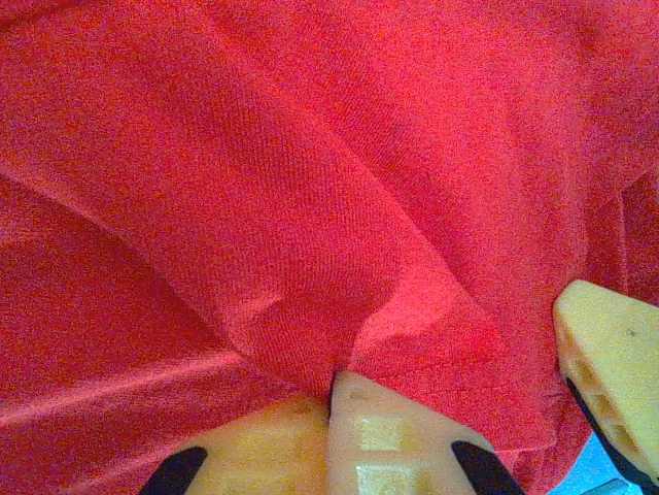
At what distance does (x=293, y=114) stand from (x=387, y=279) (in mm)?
46

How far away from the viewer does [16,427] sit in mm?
79

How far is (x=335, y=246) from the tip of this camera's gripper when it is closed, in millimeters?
35

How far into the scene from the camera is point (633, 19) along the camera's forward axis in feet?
0.42

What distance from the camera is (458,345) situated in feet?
0.42

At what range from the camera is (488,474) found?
0.06 meters

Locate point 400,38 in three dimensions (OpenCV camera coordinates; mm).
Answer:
(18, -50, 97)

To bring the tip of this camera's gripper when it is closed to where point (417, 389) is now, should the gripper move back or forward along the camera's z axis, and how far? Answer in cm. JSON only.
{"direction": "forward", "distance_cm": 2.7}

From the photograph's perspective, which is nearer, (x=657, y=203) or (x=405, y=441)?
(x=405, y=441)

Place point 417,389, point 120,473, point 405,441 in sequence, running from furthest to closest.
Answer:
point 417,389, point 120,473, point 405,441

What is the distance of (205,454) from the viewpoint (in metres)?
0.06

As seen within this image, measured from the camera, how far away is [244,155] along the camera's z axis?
8.9 centimetres

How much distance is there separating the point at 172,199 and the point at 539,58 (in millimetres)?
111

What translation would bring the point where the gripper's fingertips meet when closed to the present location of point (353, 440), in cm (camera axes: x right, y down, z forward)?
(0.4, -0.3, -2.8)

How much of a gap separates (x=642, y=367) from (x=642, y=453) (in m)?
0.03

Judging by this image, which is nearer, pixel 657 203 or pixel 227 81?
pixel 227 81

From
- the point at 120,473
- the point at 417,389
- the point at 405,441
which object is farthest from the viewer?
the point at 417,389

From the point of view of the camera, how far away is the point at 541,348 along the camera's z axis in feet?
0.50

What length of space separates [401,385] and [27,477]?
0.295 ft

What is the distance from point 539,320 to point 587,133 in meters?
0.07

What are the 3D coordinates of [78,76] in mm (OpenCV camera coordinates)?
(-45, -32, 74)

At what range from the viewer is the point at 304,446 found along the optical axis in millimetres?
66

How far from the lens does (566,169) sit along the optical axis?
139mm

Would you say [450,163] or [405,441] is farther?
[450,163]

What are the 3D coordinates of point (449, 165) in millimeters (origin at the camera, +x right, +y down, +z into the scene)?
(34, -23, 111)

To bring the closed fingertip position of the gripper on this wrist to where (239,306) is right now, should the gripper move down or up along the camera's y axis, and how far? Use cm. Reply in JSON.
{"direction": "up", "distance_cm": 2.1}

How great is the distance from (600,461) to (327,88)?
1.315 ft
